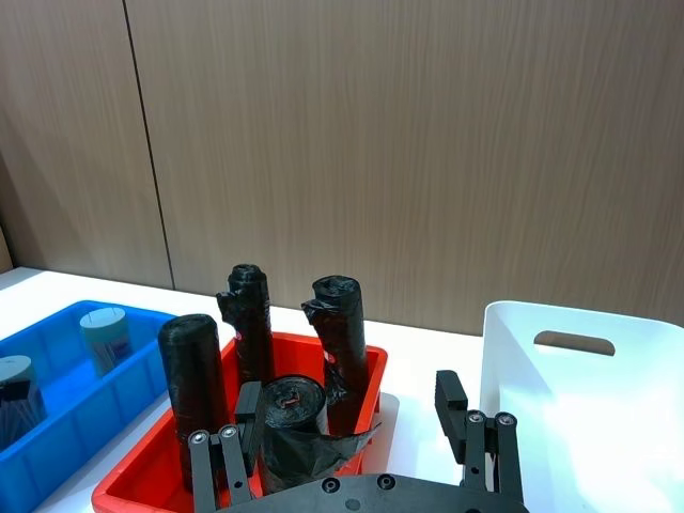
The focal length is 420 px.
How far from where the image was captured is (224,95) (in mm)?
601

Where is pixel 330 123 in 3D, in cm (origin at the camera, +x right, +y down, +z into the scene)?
(-1.2, -18.1, 56.9)

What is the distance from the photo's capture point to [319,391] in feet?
0.839

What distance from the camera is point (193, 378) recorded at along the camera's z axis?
0.327 m

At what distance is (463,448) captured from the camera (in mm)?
131

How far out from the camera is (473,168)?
0.532 metres

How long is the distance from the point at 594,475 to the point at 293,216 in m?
0.475

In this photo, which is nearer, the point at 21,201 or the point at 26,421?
the point at 26,421

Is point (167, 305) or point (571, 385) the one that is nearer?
point (571, 385)

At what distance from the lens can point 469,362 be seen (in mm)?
555

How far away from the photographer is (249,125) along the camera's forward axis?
0.606 meters

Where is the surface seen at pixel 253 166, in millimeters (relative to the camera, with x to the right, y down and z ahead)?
(-128, -135, 626)

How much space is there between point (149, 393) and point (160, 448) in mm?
145

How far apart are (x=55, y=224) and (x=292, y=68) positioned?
555mm

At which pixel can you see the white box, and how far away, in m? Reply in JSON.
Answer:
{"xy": [513, 364], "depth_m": 0.481}

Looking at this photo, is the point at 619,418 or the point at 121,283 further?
the point at 121,283

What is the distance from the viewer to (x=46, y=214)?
77.9 cm

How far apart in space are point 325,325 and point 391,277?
24.7 centimetres
